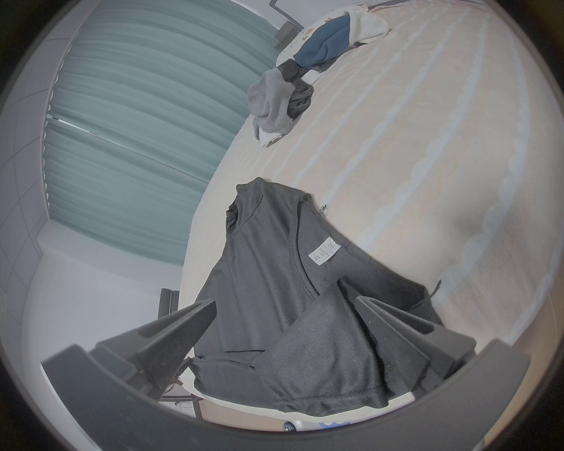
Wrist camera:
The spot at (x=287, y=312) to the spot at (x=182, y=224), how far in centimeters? Roughly 210.0 centimeters in a straight line.
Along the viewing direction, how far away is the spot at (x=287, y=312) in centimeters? 16.8 centimeters, roughly.
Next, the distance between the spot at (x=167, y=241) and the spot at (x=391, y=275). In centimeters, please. My estimate is 251.6 centimeters.
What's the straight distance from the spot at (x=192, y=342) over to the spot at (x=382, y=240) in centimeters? approx 15.9 centimeters
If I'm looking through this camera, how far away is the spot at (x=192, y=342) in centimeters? Looks like 6.1 centimeters.
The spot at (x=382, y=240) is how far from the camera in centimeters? Around 12.3 centimeters.
